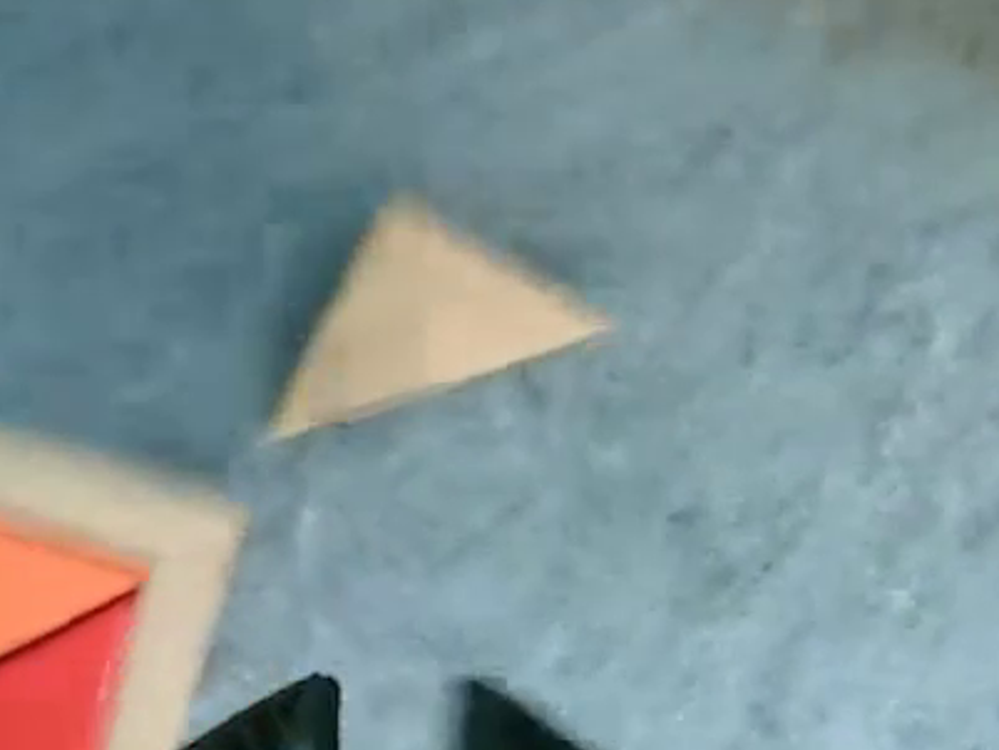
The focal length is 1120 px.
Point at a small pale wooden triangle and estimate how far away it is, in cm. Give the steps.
Position in the image: (433, 314)
Edges: (381, 212), (440, 386)
Size in pixels = sqrt((440 - 381)^2 + (386 - 212)^2) = 184 px
Actual size: about 2.4 cm
Distance = focal length * actual size / size in pixels = 1120 * 2.4 / 184 = 14.6 cm
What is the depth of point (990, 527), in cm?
16.5
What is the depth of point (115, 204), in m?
0.151
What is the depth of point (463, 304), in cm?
14.5
